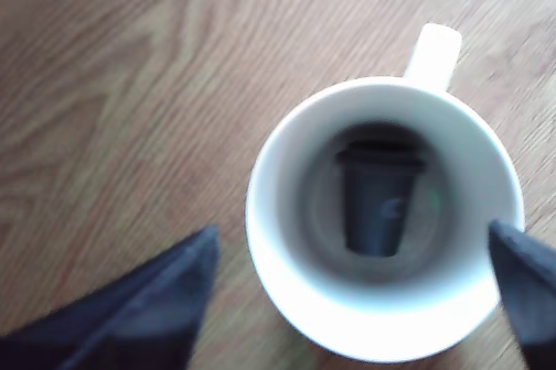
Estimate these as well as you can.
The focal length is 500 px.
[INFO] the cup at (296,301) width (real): 82 millimetres
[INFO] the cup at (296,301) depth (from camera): 150 millimetres
